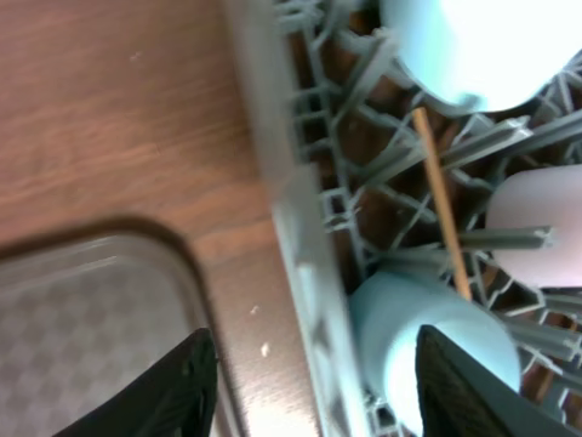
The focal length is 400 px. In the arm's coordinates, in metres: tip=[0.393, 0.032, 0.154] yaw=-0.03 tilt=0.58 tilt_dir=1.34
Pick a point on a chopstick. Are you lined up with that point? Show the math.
Chopstick: at (444, 208)
Going straight down, the gripper lands at: (275, 305)
Gap right in the picture ≈ 0.101 m
Gap up in the picture ≈ 0.061 m
Picture right, in the arm's axes = (cos(yaw), sin(yaw)) = (cos(-0.03), sin(-0.03)) = (1.000, -0.030)
Picture up, in the arm's axes = (-sin(yaw), cos(yaw)) = (0.030, 1.000)
Move = gap right × picture right + gap up × picture up = 0.101 × (1.000, -0.030) + 0.061 × (0.030, 1.000) = (0.103, 0.058) m
Goal = tip + move = (0.393, 0.032) + (0.103, 0.058) = (0.496, 0.090) m
Length of the move = √(0.103² + 0.058²) = 0.118 m
Lined up (within 0.02 m)? 0.118 ≥ 0.02, so no
